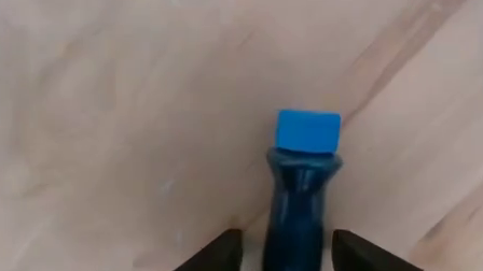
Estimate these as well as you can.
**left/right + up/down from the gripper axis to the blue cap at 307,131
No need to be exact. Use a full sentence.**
Relative to where the gripper currently aims, the blue cap at 307,131 lies 0 cm to the right and 4 cm up.

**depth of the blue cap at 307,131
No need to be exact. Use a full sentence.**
The blue cap at 307,131 is at a depth of 8 cm.

